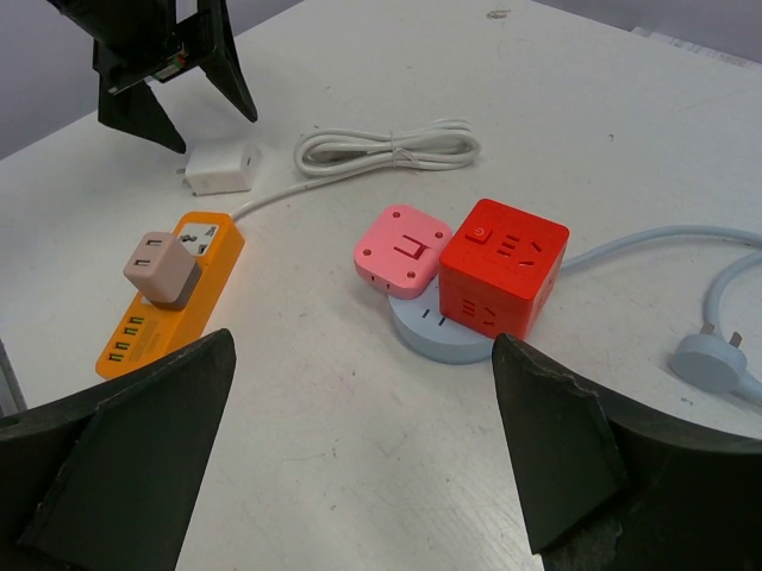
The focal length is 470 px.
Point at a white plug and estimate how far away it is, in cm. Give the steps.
Position in the image: (220, 167)
Edges: (185, 170), (257, 162)
Apparent size = sqrt((257 - 185)**2 + (170 - 162)**2) = 72 px
True size ~ 6.9 cm
Depth = focal length * true size / apparent size = 470 * 6.9 / 72 = 45.0 cm
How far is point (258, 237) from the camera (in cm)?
42.5
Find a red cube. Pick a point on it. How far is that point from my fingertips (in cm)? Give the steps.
Where the fingertips would meet: at (361, 344), depth ~ 14.9 cm
Red cube: at (501, 261), depth ~ 26.5 cm
Forward = object depth - fingertip depth = 26.5 - 14.9 = 11.6 cm
Right of the fingertips ~ 7.5 cm
Down from the fingertips ~ -3.4 cm
Total distance = sqrt(forward**2 + right**2 + down**2) = sqrt(11.6**2 + 7.5**2 + (-3.4)**2) = 14.2 cm
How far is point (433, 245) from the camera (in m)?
0.333
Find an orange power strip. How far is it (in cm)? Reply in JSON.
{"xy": [149, 332], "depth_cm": 34.2}
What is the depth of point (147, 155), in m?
0.521
